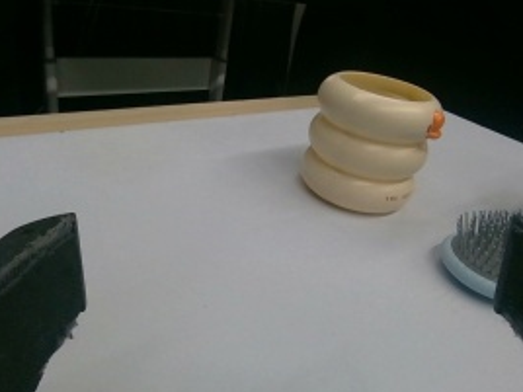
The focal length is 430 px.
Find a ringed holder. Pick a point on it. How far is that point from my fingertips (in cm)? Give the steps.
Where the fingertips would meet: pixel (287, 229), depth ≈ 11.4 cm
Ringed holder: pixel (371, 143), depth ≈ 32.9 cm
Ahead = object depth - fingertip depth = 32.9 - 11.4 = 21.5 cm
Right of the fingertips ≈ 8.3 cm
Down from the fingertips ≈ -5.2 cm
Straight-line distance = sqrt(ahead^2 + right^2 + down^2) = sqrt(21.5^2 + 8.3^2 + (-5.2)^2) = 23.6 cm
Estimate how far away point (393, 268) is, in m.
0.307
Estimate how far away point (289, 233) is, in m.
0.322
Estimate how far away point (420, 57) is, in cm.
140.3
